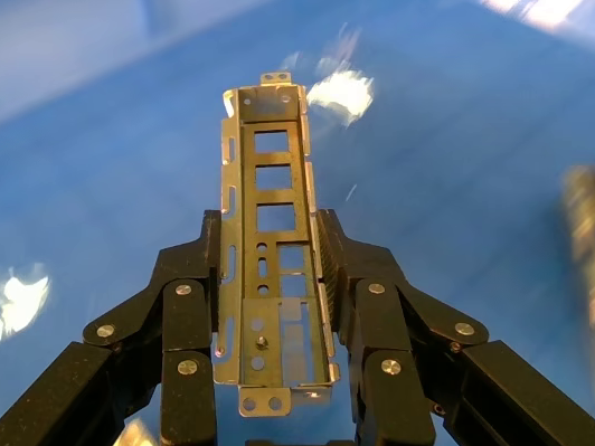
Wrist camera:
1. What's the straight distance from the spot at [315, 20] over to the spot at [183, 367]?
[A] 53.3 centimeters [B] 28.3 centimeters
[B] 28.3 centimeters
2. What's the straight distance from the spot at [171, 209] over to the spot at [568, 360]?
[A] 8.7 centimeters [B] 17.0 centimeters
[B] 17.0 centimeters
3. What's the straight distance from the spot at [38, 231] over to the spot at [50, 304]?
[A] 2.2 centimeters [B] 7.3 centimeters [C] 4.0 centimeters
[C] 4.0 centimeters
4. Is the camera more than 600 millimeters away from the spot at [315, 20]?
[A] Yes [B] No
[B] No
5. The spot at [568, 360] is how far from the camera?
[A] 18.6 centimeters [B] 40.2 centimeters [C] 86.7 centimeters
[A] 18.6 centimeters
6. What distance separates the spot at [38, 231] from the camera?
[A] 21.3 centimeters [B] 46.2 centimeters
[A] 21.3 centimeters
